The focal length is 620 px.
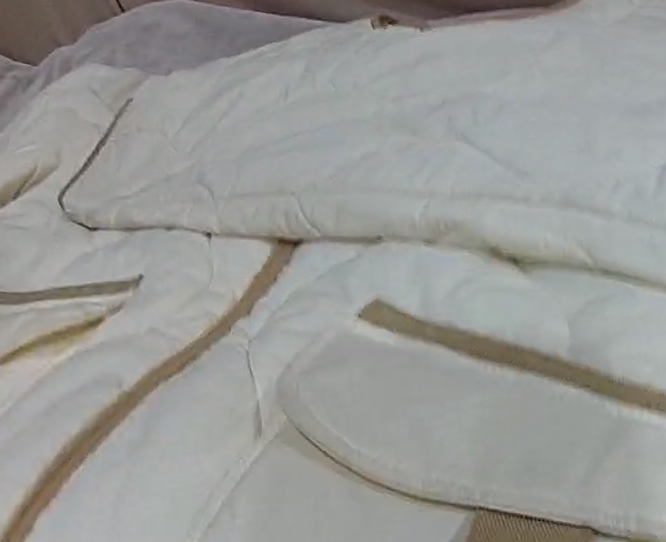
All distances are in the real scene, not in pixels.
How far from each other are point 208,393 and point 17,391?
8.2 centimetres

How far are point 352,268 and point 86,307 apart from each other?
0.342 ft

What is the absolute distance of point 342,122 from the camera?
0.290 metres

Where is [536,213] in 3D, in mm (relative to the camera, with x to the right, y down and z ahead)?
(63, -20, 189)

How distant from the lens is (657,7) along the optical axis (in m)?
0.305

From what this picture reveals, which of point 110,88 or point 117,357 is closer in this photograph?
point 117,357

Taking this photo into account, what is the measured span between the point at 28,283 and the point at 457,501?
0.756 ft

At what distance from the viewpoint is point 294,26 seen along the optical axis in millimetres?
543

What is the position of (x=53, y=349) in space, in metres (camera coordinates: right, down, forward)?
(-0.102, 0.021, 0.206)

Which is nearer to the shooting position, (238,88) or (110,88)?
(238,88)

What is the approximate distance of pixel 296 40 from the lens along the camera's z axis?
43.1 cm

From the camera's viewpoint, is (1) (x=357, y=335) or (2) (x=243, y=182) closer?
(1) (x=357, y=335)

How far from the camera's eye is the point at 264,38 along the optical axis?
1.780 ft

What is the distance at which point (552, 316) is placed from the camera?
0.174 metres

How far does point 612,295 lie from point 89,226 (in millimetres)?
250

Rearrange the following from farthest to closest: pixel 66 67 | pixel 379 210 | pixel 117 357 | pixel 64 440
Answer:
pixel 66 67 > pixel 379 210 > pixel 117 357 > pixel 64 440

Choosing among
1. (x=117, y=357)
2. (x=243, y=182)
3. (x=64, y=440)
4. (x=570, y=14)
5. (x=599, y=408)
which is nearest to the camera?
(x=599, y=408)

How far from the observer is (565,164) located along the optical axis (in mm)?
206

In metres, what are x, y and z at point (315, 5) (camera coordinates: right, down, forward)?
(-0.030, -0.249, 0.541)

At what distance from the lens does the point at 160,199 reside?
0.291 meters

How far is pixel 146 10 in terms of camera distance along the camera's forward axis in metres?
0.595

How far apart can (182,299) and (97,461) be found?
0.252 feet

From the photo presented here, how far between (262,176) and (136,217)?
64 mm
